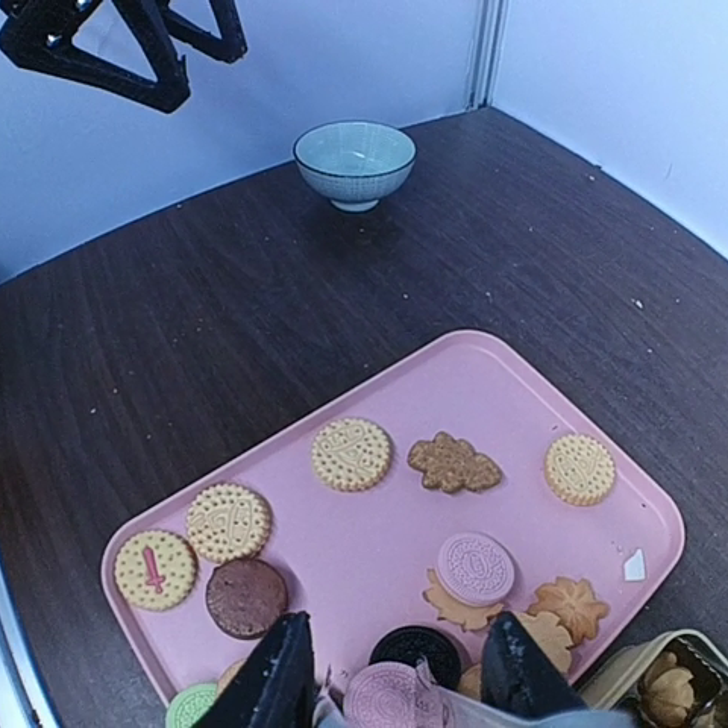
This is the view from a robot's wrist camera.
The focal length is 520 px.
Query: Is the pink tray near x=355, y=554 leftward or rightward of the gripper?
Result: I'd say left.
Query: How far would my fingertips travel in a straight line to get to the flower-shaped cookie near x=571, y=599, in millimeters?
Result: Roughly 203 mm.
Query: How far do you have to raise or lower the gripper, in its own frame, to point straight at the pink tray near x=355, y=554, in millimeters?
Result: The up/down offset of the pink tray near x=355, y=554 from the tool axis, in the tool frame, is 121 mm down.
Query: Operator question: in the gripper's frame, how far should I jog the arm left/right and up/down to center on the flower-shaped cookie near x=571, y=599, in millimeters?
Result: The gripper should go 99 mm right and 135 mm down.
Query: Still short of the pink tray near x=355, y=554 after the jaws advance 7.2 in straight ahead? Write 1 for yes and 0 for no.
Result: 0
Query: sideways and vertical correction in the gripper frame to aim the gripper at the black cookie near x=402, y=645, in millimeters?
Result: In gripper coordinates, pointing the fingers straight at the black cookie near x=402, y=645 calls for a shift of 5 mm right and 138 mm down.
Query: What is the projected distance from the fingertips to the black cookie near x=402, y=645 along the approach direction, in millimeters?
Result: Something like 93 mm.
